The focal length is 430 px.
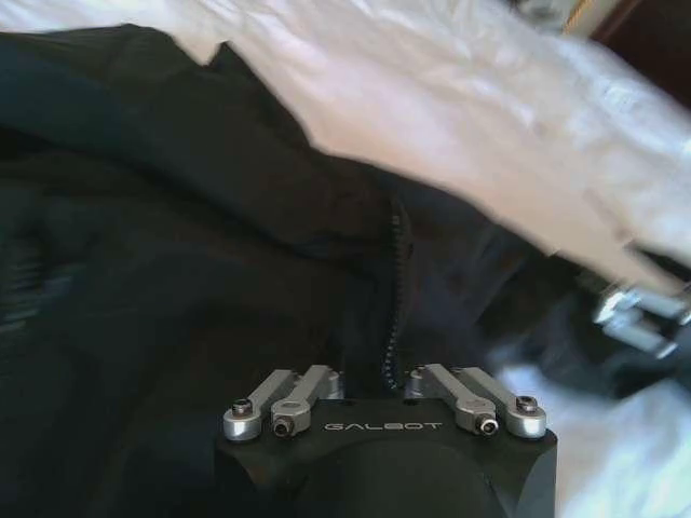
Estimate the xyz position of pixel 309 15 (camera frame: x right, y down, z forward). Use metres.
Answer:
(-0.058, -0.376, 0.639)

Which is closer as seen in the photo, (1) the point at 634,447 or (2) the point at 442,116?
(1) the point at 634,447

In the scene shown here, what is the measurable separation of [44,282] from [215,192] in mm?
93

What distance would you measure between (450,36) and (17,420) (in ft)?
3.63

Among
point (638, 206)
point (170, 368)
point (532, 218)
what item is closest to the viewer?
point (170, 368)

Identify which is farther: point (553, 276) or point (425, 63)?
point (425, 63)

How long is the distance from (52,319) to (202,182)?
0.327ft

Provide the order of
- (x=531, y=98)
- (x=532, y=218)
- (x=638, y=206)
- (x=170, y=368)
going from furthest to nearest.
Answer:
(x=531, y=98)
(x=638, y=206)
(x=532, y=218)
(x=170, y=368)

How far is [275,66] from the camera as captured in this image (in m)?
0.49

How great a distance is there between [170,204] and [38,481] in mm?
139

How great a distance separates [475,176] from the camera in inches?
21.12

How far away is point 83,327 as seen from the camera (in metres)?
0.20

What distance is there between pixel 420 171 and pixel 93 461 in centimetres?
41.5

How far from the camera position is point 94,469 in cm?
17.3

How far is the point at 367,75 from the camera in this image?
57.6 cm

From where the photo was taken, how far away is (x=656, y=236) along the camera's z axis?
1.970ft

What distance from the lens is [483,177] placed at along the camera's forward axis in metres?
0.54

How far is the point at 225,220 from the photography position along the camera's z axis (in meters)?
0.24

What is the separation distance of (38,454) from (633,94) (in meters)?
1.72

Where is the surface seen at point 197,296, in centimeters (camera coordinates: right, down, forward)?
(-7.9, 1.7, 22.2)

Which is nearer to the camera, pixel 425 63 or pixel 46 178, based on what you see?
pixel 46 178

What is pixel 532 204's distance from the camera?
1.820 ft

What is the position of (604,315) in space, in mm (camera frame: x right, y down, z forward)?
(190, 38, 314)
